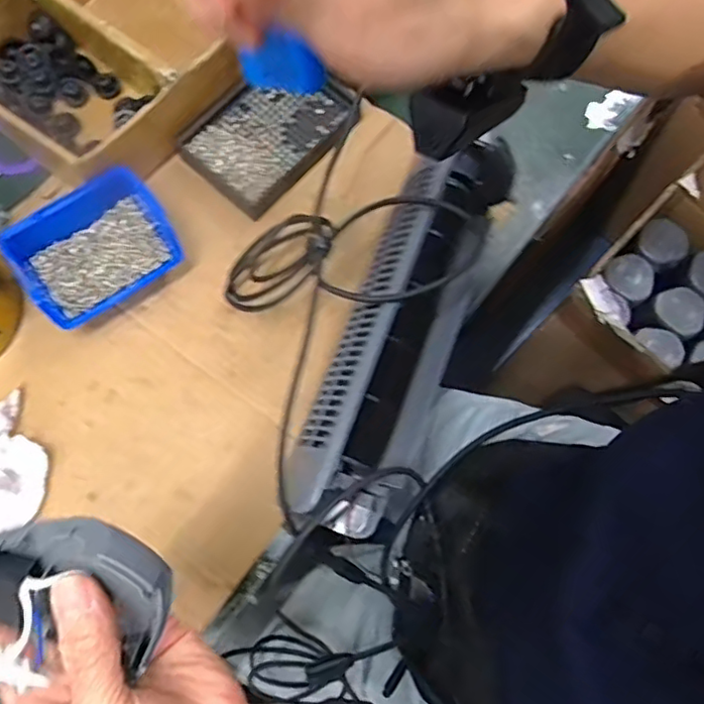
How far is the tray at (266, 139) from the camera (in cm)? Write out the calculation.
Edges: (215, 189), (331, 78)
Real span ≈ 13.4 cm
Span in pixels = sqrt((331 - 215)^2 + (189 - 78)^2) = 161 px
Focal length ≈ 610 px
Depth = focal length * real span / span in pixels = 610 * 13.4 / 161 = 50.8 cm
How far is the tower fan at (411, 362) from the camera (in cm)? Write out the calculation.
Edges: (497, 139), (335, 531)
Real span ≈ 30.6 cm
Span in pixels = sqrt((497 - 335)^2 + (531 - 139)^2) = 424 px
Depth = focal length * real span / span in pixels = 610 * 30.6 / 424 = 44.0 cm
